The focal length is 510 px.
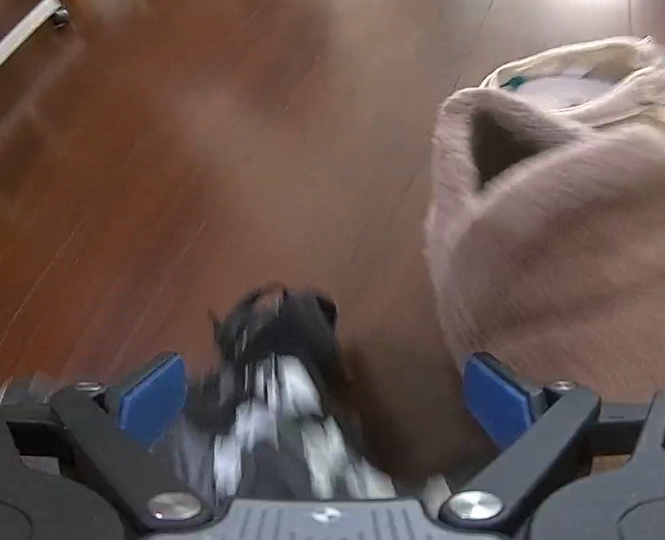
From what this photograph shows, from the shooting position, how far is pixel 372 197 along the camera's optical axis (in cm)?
36.2

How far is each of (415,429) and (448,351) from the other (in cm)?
4.9

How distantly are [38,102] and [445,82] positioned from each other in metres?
0.60

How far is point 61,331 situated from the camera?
0.38 meters

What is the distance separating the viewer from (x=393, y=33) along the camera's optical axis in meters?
0.47

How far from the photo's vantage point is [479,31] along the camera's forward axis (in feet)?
1.43

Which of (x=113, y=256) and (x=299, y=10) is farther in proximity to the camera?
(x=299, y=10)

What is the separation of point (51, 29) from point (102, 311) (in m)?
0.80

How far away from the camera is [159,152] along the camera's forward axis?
47.3cm

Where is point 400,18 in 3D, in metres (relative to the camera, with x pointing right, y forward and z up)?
(0.070, 0.481, 0.258)

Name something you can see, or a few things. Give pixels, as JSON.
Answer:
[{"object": "gray sneaker", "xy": [281, 411]}, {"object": "fuzzy brown slipper boot", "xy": [567, 218]}]

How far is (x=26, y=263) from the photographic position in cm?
44.8

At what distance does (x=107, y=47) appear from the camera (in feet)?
2.23

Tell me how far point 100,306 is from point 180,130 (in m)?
0.20

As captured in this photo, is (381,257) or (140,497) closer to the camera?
(140,497)

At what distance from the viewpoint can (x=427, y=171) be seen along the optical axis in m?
0.36

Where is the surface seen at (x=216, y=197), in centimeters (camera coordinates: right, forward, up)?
(-9.5, 41.1, 5.9)
